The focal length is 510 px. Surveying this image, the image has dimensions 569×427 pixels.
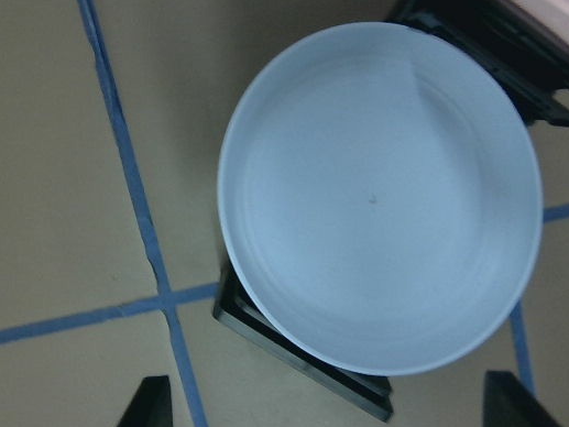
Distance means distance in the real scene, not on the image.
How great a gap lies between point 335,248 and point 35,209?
0.199 metres

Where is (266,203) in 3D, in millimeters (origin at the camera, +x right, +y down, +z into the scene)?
(-10, -6, 300)

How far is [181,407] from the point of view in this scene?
0.368 metres

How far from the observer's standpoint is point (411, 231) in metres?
0.323

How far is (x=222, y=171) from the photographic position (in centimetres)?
27.2

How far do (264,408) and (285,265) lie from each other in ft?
0.431

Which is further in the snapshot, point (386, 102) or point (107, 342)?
point (107, 342)

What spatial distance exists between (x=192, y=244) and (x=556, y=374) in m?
0.286

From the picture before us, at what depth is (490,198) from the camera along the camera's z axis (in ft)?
1.056

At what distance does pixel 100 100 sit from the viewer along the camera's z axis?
329mm

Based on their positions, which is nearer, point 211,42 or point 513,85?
point 513,85

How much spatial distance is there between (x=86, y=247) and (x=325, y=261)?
162mm

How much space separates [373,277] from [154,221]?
5.89 inches

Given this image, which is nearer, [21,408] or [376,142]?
[376,142]

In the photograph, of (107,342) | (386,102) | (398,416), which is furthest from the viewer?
(398,416)

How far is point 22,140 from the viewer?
33.1 cm

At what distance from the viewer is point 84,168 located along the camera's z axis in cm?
33.6

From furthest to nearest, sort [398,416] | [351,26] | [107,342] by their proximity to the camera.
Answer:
[398,416] > [107,342] > [351,26]

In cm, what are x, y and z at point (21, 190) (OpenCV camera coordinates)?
(-17.3, -1.5, 33.6)

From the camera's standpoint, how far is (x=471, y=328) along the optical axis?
306 millimetres

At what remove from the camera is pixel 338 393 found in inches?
11.76

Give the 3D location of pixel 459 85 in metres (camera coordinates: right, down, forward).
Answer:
(0.105, -0.077, 0.305)

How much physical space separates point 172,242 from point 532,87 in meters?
0.244
